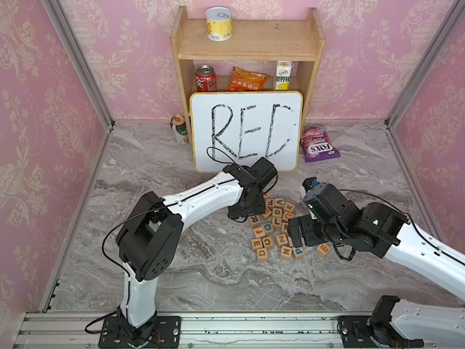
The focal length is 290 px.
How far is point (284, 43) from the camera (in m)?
0.832
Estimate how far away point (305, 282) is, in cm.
83.3
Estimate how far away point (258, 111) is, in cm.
91.7
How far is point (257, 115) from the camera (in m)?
0.924
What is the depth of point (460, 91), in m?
0.903
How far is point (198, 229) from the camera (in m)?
0.932
